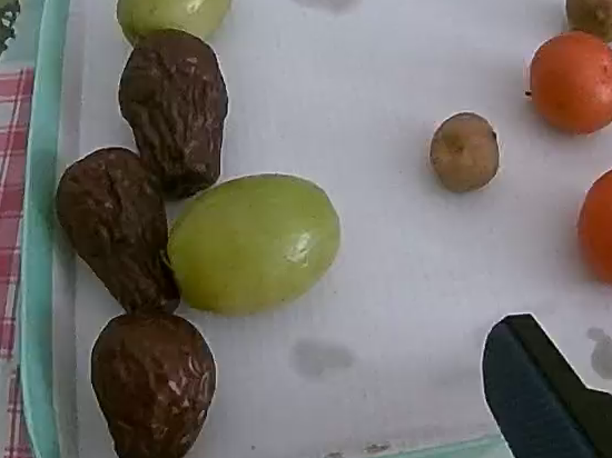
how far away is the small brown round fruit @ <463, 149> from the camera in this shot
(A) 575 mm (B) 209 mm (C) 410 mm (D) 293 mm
B

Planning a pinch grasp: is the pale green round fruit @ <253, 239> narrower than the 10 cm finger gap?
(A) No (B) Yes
B

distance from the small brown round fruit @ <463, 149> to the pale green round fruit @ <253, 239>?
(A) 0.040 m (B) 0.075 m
B

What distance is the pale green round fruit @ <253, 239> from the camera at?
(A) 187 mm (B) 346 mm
A

